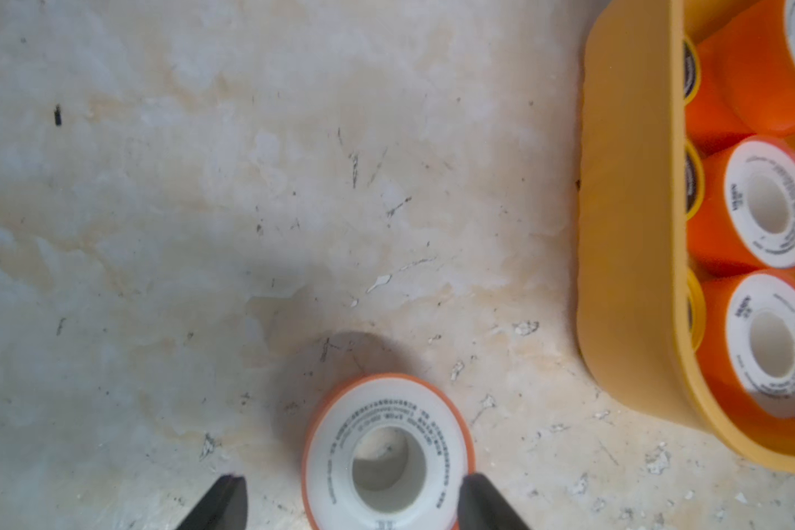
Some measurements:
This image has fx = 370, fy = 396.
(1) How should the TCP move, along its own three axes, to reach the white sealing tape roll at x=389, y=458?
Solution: 0.013 m to the right, 0.059 m down, 0.057 m forward
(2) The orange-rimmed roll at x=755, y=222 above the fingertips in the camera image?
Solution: yes
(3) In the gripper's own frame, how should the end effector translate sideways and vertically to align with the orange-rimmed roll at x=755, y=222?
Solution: 0.219 m to the right, 0.022 m up
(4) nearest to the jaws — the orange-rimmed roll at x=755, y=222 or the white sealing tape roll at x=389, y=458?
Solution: the white sealing tape roll
